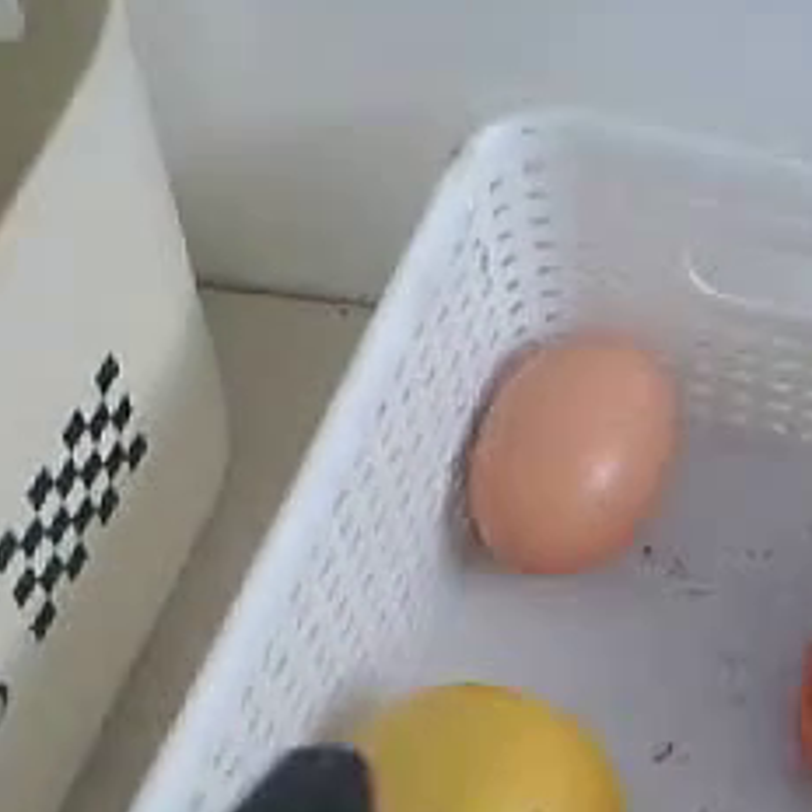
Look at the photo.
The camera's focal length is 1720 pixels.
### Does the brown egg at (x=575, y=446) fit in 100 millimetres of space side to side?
Yep.

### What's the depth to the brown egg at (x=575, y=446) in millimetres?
363 millimetres.

